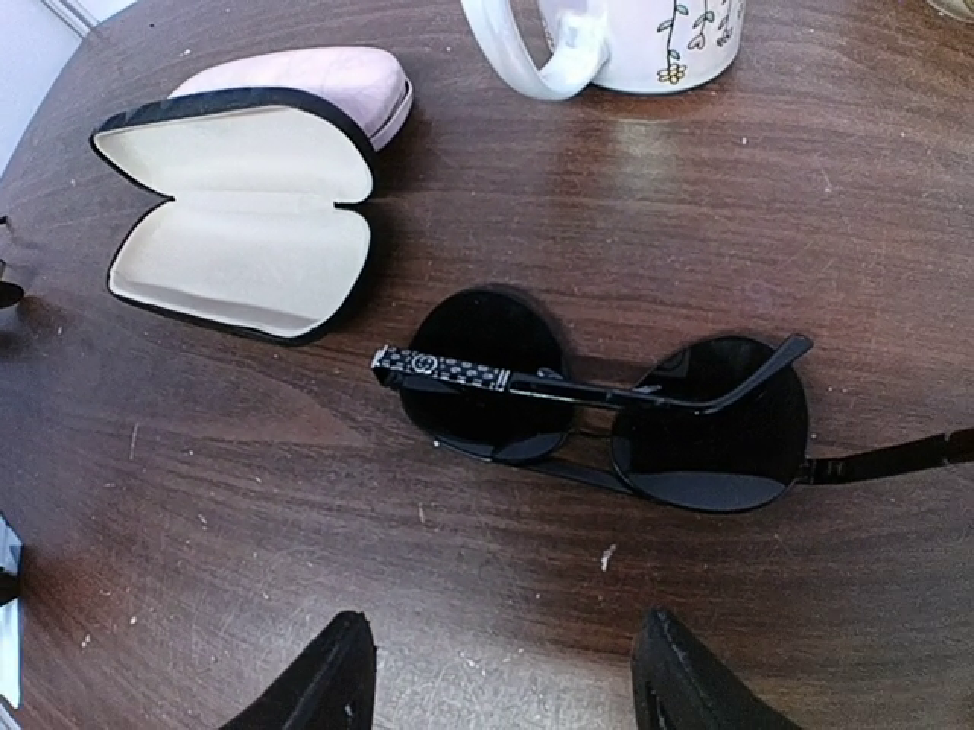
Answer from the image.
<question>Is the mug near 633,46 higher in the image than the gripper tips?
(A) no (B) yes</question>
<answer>(B)</answer>
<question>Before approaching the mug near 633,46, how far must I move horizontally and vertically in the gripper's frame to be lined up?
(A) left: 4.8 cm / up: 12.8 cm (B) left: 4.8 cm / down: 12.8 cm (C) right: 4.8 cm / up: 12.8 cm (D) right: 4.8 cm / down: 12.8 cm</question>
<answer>(C)</answer>
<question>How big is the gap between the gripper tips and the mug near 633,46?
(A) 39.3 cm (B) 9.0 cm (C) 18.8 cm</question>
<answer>(C)</answer>
